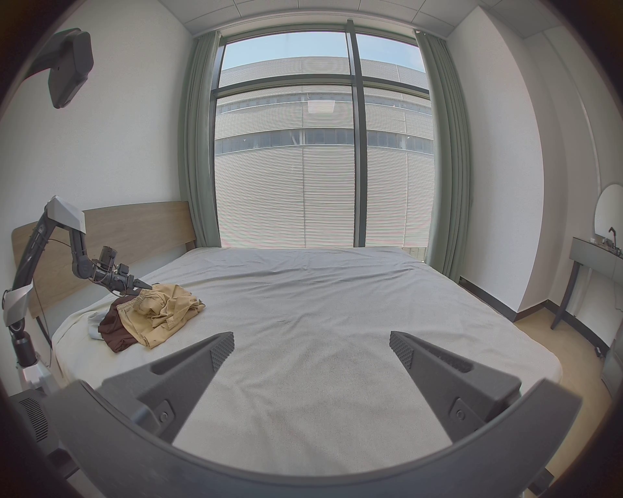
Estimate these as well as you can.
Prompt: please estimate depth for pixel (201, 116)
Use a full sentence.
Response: In this image, the depth of pixel (201, 116) is roughly 113 centimetres.

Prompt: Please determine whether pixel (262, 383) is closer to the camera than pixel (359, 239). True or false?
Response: True.

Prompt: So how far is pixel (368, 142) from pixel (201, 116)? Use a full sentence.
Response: The straight-line distance between pixel (368, 142) and pixel (201, 116) is 156 centimetres.

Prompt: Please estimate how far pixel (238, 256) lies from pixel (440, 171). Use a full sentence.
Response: The vector from pixel (238, 256) to pixel (440, 171) has a length of 187 centimetres.

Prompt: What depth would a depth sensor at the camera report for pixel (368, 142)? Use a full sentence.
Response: The image puts pixel (368, 142) at a depth of 131 centimetres.

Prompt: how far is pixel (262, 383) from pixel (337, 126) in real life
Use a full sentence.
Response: The estimated distance from pixel (262, 383) to pixel (337, 126) is 184 centimetres.

